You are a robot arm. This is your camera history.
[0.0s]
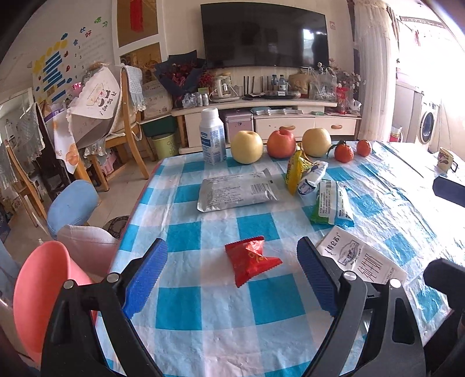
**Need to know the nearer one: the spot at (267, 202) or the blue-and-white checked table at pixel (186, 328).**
the blue-and-white checked table at pixel (186, 328)

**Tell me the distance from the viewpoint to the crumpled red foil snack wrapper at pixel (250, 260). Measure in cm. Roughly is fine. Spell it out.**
eighteen centimetres

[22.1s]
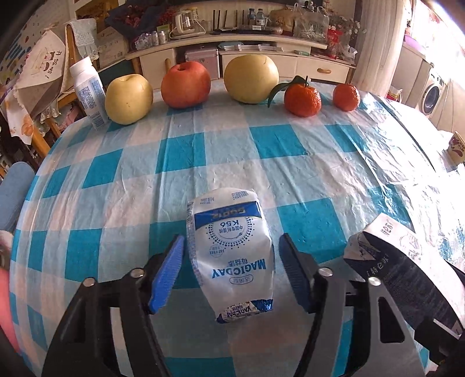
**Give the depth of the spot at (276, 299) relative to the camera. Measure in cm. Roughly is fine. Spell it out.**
eleven centimetres

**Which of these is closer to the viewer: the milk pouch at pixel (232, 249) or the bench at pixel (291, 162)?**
the milk pouch

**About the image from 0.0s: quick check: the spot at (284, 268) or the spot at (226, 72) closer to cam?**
the spot at (284, 268)

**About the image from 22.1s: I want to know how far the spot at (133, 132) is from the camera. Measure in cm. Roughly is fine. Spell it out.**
twenty-two centimetres

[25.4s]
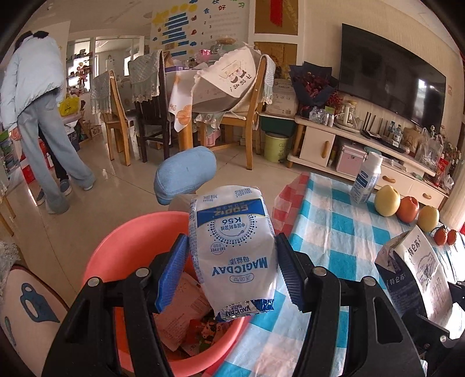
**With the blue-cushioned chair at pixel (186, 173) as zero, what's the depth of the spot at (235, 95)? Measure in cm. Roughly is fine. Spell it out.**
fifty-four centimetres

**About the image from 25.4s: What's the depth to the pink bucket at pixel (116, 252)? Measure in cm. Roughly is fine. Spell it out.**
twenty-one centimetres

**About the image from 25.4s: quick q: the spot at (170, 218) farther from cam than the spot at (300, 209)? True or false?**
false

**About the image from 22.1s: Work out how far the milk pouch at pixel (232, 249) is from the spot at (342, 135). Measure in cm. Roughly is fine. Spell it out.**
twenty-two centimetres

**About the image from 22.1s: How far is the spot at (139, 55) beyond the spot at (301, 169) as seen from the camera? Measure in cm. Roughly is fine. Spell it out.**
sixty-one centimetres

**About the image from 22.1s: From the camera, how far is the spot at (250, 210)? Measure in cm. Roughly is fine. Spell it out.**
twelve centimetres

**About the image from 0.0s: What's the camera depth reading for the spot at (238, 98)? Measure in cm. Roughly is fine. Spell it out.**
one hundred forty centimetres

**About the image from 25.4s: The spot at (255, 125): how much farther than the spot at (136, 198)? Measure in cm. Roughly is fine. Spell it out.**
thirty-five centimetres

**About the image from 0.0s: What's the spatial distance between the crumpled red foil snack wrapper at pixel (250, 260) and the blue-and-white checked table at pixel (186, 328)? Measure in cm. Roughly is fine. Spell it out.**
eleven centimetres

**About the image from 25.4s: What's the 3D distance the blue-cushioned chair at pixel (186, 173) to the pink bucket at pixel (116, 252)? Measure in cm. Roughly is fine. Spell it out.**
thirty-four centimetres

